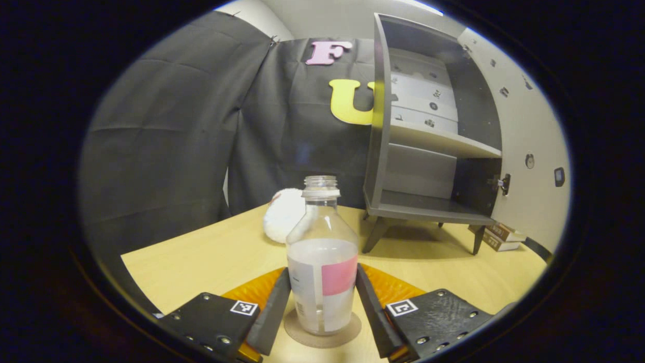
So how far away from us is the surface at (404, 104) in this picture? Round it. Tell me briefly.
Answer:
About 56 cm.
So how far away from us is the surface at (366, 66) in this picture? Round it. Tell me briefly.
Answer:
About 76 cm.
So how far away from us is the surface at (212, 114) in this picture? Round it. Tell me briefly.
Answer:
About 70 cm.
So how far away from us is the surface at (306, 291) in this picture? Round it. Tell me briefly.
Answer:
About 10 cm.
So how far away from us is the surface at (254, 226) in this picture? Round it. Tell me briefly.
Answer:
About 47 cm.
So how far away from us is the surface at (265, 194) in this picture? Round it. Tell me briefly.
Answer:
About 92 cm.
What distance is the surface at (341, 306) from the camera at? Round it. Tell me briefly.
Answer:
Somewhere near 10 cm.
